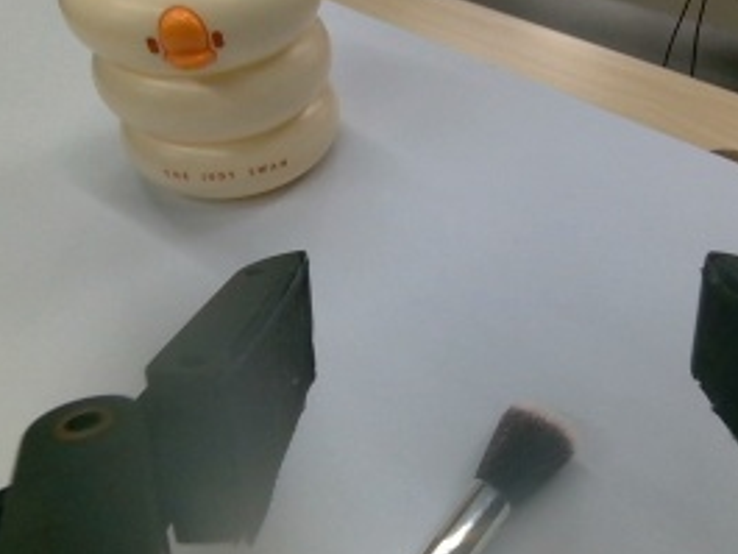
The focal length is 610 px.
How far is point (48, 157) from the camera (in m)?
0.302
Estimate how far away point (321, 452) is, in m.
0.196
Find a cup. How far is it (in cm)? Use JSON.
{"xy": [201, 32], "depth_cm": 21.3}
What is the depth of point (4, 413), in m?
0.203
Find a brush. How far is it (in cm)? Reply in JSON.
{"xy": [530, 449], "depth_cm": 18.1}
